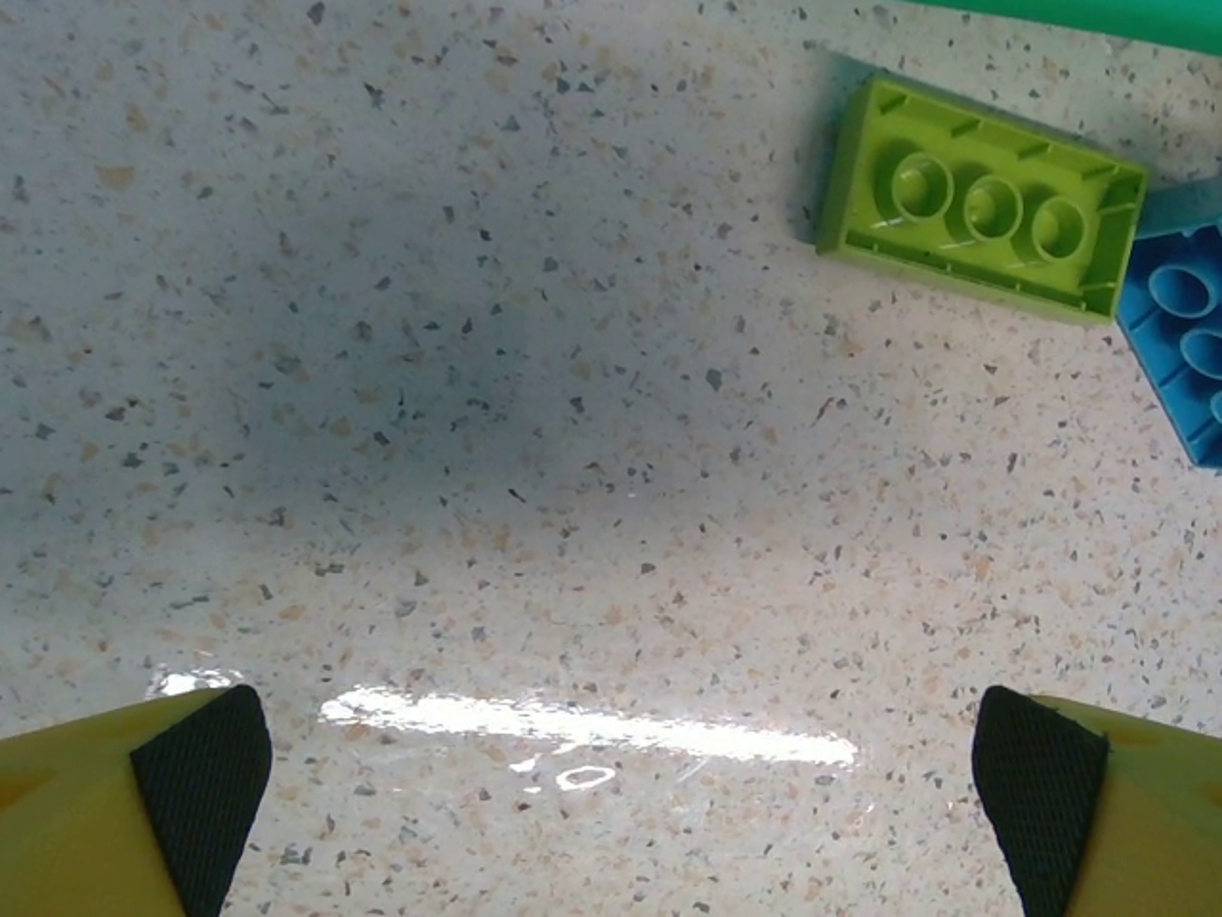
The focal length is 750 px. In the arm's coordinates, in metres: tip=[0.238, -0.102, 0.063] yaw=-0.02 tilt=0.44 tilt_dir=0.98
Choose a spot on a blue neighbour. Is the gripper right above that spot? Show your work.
Blue neighbour: pixel (1182, 354)
Going straight down, the gripper lands at: (553, 604)
Offset right in the image ≈ 0.136 m
Offset up in the image ≈ 0.050 m
Image right, in the arm's axes = (cos(yaw), sin(yaw)) = (cos(-0.02), sin(-0.02)) = (1.000, -0.020)
Image up, in the arm's axes = (-sin(yaw), cos(yaw)) = (0.020, 1.000)
Move = offset right × image right + offset up × image up = 0.136 × (1.000, -0.020) + 0.050 × (0.020, 1.000) = (0.137, 0.047) m
New position = tip + move = (0.238, -0.102) + (0.137, 0.047) = (0.375, -0.055) m
Length of the move = √(0.137² + 0.047²) = 0.145 m
Lined up (within 0.02 m)? 0.145 ≥ 0.02, so no
